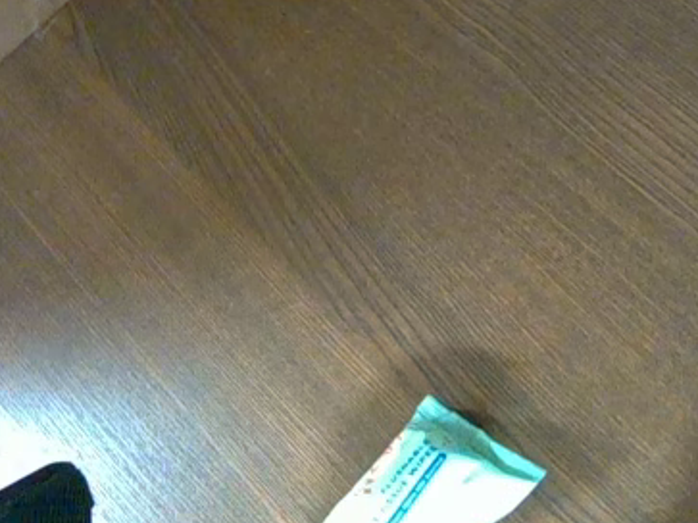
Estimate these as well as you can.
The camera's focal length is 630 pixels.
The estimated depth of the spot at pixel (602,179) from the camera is 34 centimeters.
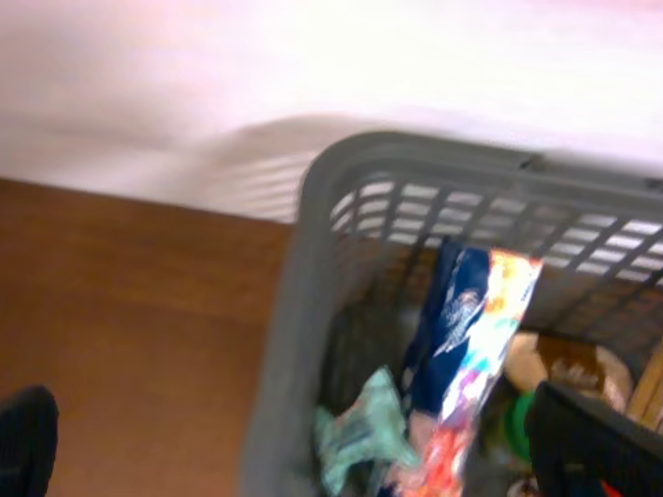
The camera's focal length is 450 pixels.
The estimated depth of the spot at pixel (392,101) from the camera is 42 centimeters.
